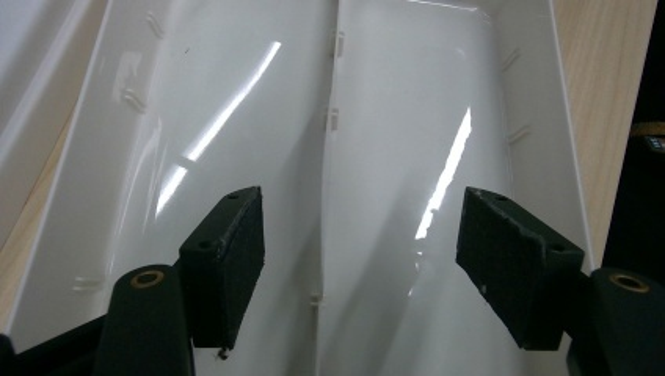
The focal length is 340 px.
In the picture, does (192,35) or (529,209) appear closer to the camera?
(529,209)

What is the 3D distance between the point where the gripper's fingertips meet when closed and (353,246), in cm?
3.3

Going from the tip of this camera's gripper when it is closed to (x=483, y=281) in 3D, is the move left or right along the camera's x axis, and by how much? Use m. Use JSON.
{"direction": "right", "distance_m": 0.029}

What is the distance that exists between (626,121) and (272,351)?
0.642 ft

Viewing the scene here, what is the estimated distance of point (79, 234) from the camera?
12.0cm

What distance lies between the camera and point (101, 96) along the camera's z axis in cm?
12.8

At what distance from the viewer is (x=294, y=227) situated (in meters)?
0.142

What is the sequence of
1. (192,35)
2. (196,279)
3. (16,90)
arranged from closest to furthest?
(196,279), (16,90), (192,35)

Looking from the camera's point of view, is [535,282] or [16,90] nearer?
[535,282]

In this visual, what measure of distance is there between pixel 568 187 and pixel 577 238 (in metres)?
0.019

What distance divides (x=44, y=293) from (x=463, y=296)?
149mm

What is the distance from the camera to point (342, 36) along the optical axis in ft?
0.554

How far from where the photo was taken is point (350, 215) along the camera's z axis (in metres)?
0.145

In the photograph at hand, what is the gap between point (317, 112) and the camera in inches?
6.19

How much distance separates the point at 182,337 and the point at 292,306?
0.285 ft

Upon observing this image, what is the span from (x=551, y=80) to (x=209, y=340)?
0.499ft

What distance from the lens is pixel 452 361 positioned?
5.18 inches

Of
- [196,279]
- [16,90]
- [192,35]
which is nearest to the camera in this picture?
[196,279]

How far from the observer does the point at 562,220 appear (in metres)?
0.125

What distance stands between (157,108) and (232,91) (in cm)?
3.4

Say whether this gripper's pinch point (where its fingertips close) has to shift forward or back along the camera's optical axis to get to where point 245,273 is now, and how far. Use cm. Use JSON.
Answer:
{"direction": "back", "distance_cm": 3.3}

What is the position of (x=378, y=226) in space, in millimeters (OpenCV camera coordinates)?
(19, 16, 144)

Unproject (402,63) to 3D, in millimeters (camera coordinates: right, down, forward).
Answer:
(34, -62, 167)

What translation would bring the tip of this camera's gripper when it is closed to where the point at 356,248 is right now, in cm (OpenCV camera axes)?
(0.0, 1.7, 2.8)

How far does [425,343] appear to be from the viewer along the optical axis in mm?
133

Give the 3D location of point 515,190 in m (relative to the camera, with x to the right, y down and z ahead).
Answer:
(0.081, 0.001, 0.150)
